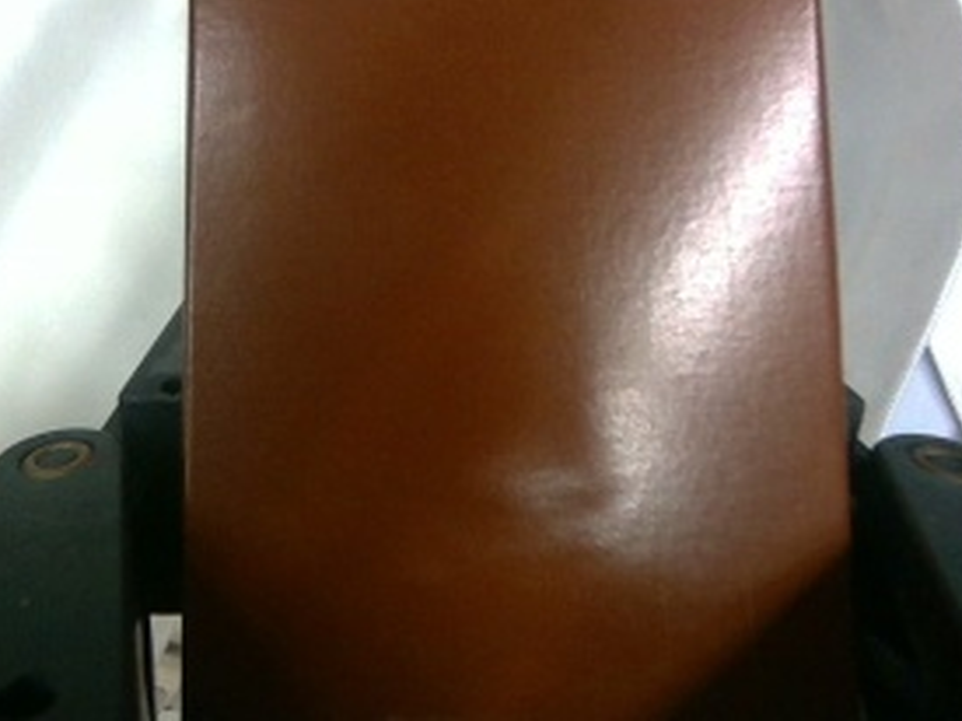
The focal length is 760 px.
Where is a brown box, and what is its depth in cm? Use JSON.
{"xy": [508, 285], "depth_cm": 6.9}
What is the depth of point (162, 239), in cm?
22.6
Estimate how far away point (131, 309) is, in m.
0.23
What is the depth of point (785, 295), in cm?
6.8
